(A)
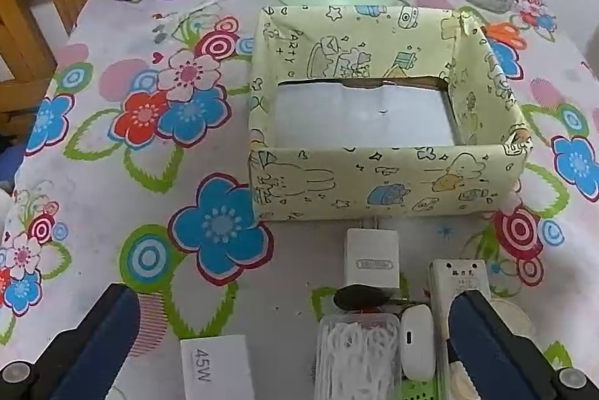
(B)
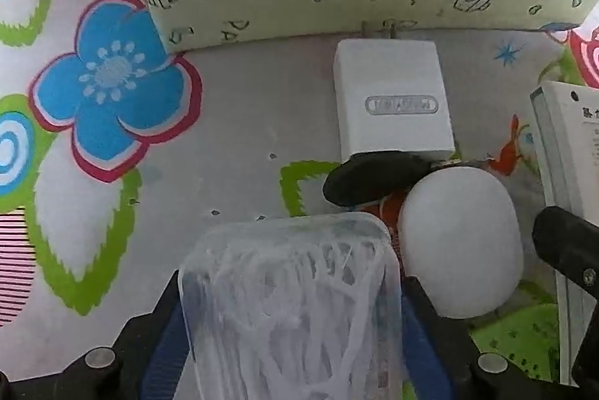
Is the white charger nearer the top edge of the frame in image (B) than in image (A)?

yes

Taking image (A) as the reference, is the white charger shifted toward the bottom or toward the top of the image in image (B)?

toward the top

